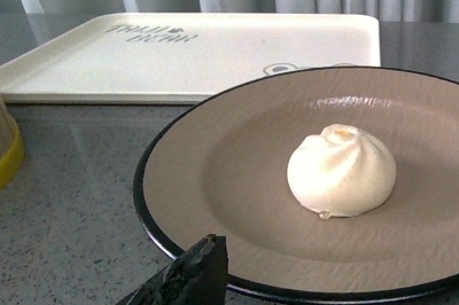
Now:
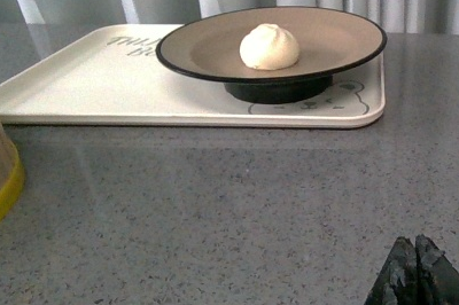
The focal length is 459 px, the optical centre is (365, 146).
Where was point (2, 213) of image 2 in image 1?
[3, 183]
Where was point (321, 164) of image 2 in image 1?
hidden
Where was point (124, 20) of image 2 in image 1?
[123, 8]
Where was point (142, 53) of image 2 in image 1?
[142, 39]
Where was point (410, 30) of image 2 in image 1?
[407, 18]
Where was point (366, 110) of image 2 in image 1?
hidden
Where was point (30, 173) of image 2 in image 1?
[30, 148]
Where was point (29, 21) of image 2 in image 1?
[28, 11]
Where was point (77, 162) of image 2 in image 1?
[77, 138]
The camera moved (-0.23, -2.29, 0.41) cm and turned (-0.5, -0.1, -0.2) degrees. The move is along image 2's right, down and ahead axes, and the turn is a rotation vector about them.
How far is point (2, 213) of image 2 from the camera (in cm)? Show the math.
In image 1: (3, 183)
Lens distortion: too large to triangulate
Estimated depth ≈ 29.7 cm
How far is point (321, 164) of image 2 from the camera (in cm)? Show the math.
In image 1: hidden, so can't triangulate
Estimated depth ≈ 35.4 cm
